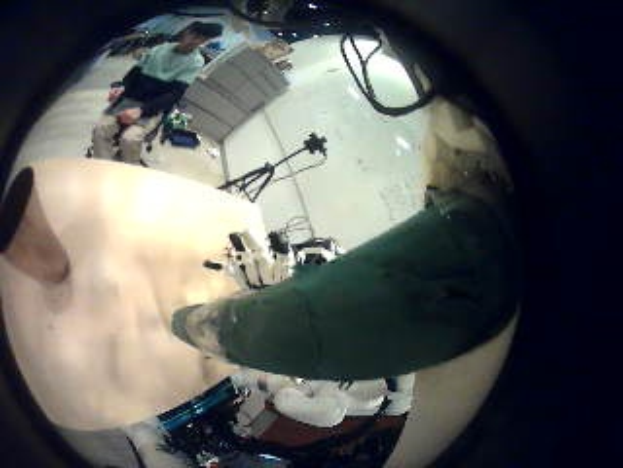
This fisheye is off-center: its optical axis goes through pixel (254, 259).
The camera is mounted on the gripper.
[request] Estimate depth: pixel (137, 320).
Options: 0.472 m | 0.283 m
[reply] 0.283 m
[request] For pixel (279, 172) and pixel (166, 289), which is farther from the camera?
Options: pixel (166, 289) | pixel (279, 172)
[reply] pixel (279, 172)
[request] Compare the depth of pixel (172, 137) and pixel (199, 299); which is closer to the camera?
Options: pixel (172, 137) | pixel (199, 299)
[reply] pixel (199, 299)
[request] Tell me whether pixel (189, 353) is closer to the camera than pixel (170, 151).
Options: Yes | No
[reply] Yes
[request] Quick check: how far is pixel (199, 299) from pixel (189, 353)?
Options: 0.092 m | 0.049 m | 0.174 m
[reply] 0.174 m
